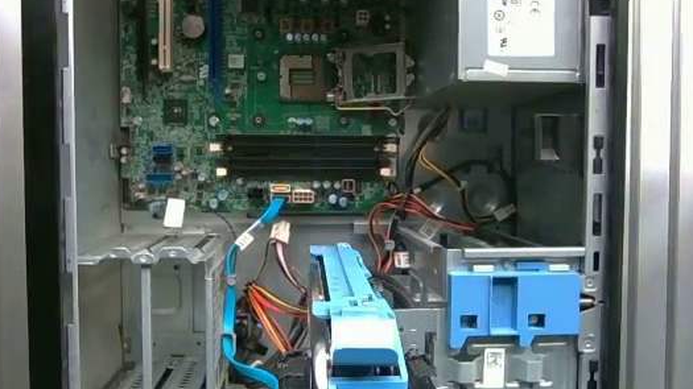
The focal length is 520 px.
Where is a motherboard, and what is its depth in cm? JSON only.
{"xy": [265, 65], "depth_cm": 45.6}
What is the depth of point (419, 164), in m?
0.470
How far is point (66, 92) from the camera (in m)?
0.302
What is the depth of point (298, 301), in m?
0.466
